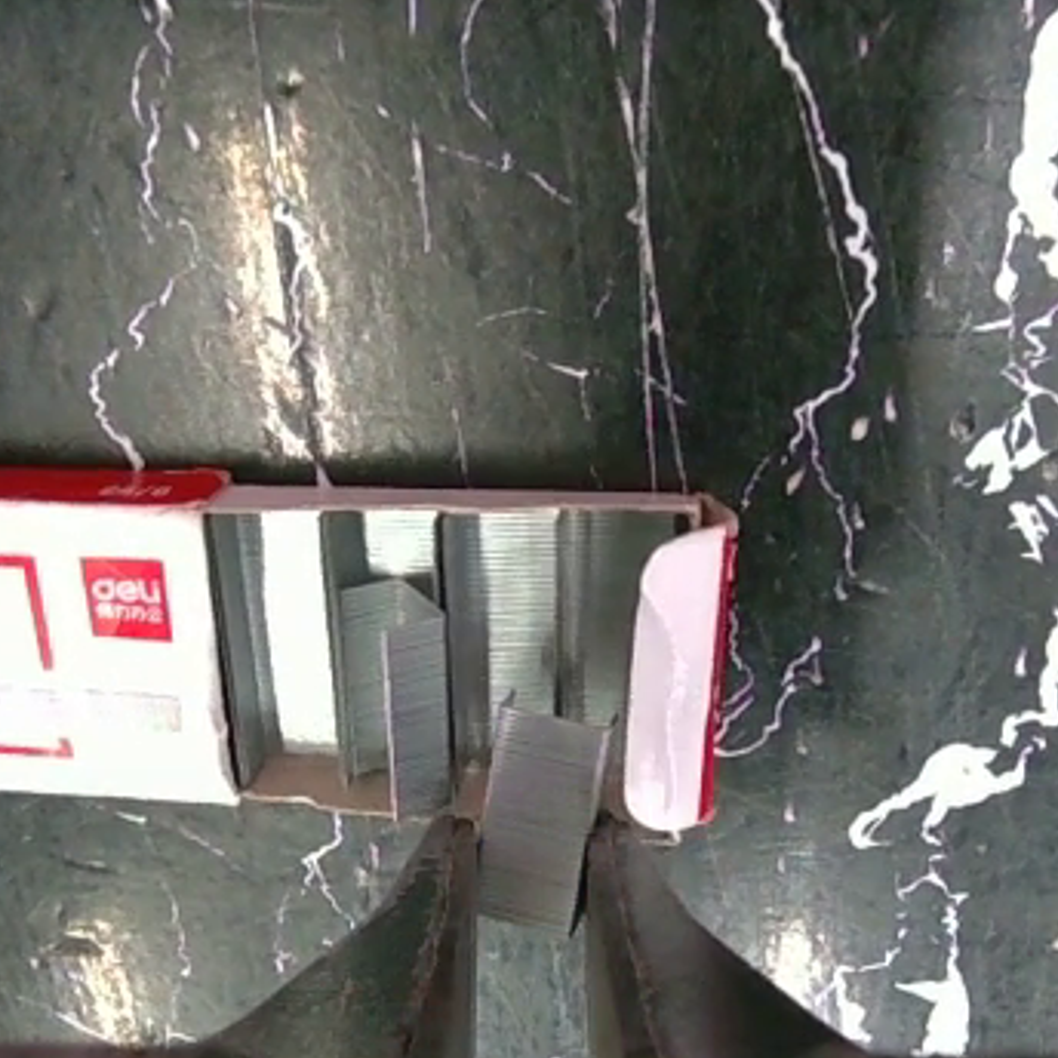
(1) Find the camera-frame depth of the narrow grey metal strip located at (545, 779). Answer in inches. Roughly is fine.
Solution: about 5 inches
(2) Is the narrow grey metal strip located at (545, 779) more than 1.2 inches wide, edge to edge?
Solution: no
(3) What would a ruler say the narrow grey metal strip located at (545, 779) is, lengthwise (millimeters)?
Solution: about 24 millimeters
